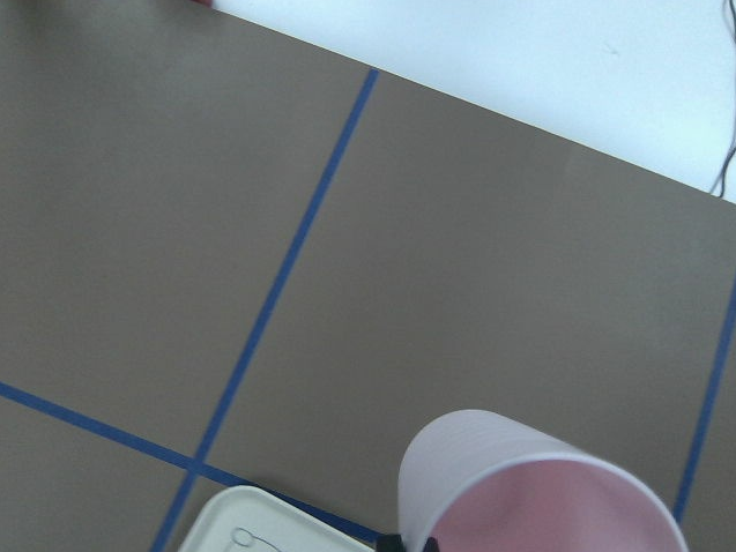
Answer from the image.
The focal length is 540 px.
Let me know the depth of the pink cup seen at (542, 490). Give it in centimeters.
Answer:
18.6
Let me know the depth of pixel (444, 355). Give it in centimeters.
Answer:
47.5
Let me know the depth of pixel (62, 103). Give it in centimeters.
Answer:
50.2
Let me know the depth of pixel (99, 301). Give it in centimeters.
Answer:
46.8
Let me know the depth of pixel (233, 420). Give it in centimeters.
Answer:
45.5
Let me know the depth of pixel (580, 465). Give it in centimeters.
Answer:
18.7
